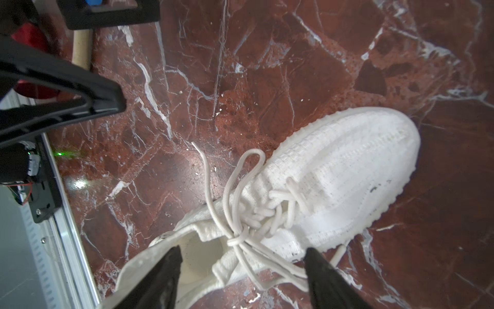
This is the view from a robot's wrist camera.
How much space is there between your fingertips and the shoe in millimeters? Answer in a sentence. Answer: I'd put it at 70 mm.
